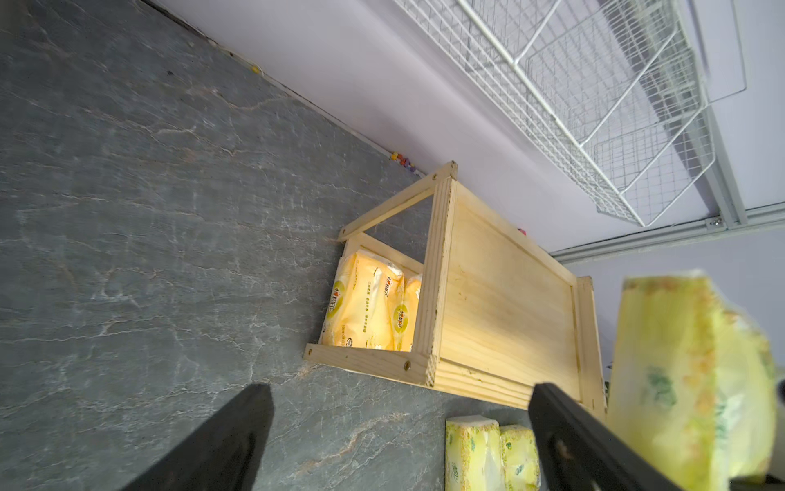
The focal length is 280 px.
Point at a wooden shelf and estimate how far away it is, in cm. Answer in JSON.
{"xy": [509, 306], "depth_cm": 28.9}
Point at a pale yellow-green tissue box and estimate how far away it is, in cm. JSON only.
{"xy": [680, 373], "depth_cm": 13.9}
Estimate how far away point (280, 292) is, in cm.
35.6
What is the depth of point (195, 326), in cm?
29.7
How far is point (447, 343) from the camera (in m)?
0.22
